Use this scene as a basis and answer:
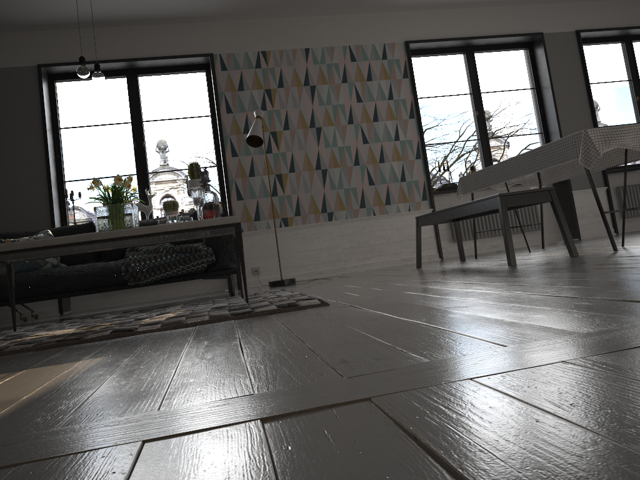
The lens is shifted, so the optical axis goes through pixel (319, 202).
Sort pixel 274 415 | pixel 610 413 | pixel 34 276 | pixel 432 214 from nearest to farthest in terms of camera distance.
pixel 610 413 < pixel 274 415 < pixel 34 276 < pixel 432 214

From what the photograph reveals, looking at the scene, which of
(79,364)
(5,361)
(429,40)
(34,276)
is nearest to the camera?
(79,364)

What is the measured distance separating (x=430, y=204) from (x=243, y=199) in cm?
215

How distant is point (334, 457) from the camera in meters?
0.60

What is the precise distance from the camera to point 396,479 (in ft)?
1.71

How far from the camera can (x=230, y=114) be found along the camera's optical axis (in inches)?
242

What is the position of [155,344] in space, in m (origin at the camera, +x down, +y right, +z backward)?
(0.47, -0.55, -1.84)

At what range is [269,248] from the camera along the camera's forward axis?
19.8 feet

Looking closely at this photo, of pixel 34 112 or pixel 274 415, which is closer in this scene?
pixel 274 415

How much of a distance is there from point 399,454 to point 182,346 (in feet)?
4.05

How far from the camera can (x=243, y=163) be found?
610cm

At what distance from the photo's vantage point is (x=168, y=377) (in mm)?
1208

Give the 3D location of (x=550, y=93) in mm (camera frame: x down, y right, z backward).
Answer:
(-1351, 2869, -6869)

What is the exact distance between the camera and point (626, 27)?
23.5 ft

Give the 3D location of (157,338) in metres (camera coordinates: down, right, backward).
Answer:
(0.50, -0.59, -2.03)

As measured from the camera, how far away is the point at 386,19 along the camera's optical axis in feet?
21.7

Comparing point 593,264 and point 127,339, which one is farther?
point 593,264

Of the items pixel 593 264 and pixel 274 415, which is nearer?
pixel 274 415

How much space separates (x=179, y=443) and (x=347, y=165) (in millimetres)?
5661

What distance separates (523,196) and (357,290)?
127cm

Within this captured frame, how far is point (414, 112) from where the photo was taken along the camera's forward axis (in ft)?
21.4

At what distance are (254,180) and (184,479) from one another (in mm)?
5574

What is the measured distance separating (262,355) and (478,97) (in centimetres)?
623
